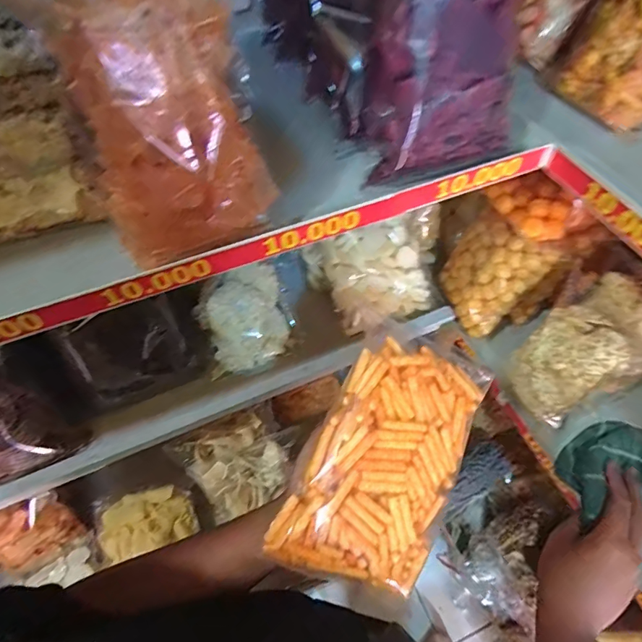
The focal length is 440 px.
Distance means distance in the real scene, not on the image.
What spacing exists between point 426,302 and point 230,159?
46.8 centimetres

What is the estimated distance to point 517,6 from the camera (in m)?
0.494

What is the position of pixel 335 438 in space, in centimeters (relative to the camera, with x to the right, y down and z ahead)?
(1.4, 10.8, 40.3)

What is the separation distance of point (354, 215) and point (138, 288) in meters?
0.199

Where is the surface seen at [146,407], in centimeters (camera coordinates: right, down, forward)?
(-26.2, 13.0, 66.0)

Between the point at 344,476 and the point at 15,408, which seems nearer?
the point at 344,476

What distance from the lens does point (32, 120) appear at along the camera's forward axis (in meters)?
0.386

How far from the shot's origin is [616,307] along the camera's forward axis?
550 millimetres

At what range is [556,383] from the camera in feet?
1.877

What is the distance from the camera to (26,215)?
401 millimetres

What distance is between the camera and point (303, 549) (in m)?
0.382

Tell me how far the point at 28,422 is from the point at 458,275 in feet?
2.137

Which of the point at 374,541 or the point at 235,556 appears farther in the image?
the point at 235,556

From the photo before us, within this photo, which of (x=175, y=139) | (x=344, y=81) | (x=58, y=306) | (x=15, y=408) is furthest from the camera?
(x=15, y=408)

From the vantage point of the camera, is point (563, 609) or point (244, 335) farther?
point (244, 335)

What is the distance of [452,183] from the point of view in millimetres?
414

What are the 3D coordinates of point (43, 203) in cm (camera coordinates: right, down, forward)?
(-25.4, -10.7, 40.1)

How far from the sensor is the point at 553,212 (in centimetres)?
51.1

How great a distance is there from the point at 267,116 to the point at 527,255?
1.218 ft

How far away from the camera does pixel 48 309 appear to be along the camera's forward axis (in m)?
0.350

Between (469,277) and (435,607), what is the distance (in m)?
1.081

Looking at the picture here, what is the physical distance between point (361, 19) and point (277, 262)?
49.0 centimetres

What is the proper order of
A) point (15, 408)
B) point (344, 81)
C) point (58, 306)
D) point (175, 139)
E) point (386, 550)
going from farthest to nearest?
point (15, 408) > point (344, 81) > point (386, 550) > point (58, 306) > point (175, 139)
